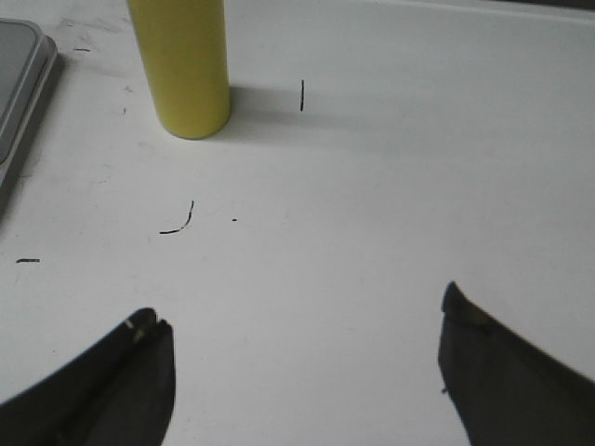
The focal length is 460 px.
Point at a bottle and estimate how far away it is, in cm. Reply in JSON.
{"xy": [180, 32], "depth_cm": 29.6}
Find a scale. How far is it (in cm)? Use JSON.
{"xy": [28, 51], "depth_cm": 37.5}
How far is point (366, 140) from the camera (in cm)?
41.0
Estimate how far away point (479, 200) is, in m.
0.388
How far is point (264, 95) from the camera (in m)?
0.425
